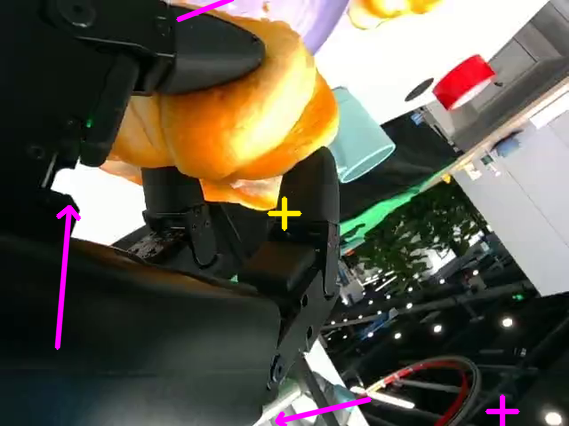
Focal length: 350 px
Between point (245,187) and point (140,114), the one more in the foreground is point (140,114).
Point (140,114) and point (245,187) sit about 51 mm from each other.
